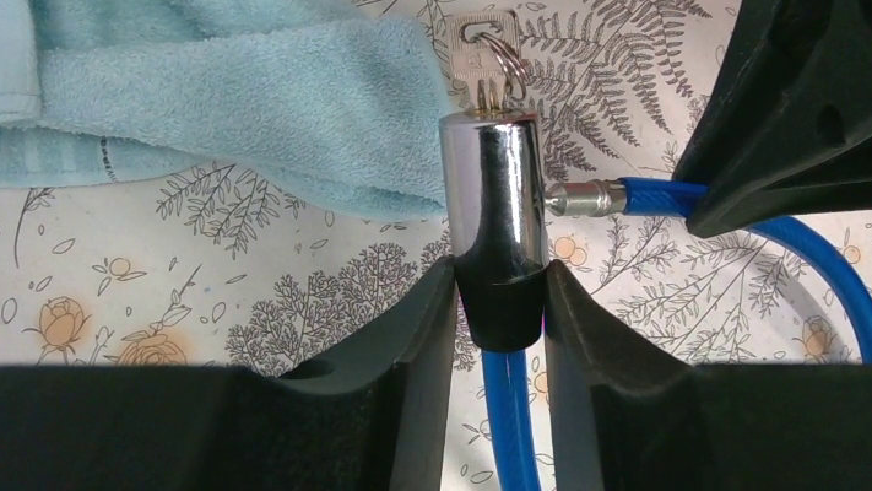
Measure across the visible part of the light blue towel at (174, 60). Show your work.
True size: about 14.2 cm
Edges: (32, 60), (434, 60)
Size in the image = 434 - 32 = 402 px
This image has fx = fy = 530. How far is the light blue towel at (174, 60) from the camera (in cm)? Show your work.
Distance = focal length * true size / size in the image = 530 * 14.2 / 402 = 18.7 cm
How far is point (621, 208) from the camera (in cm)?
15.9
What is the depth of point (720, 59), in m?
0.269
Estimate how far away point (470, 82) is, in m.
0.133
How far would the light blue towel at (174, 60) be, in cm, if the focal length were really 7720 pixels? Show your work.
Distance = focal length * true size / size in the image = 7720 * 14.2 / 402 = 272.7 cm
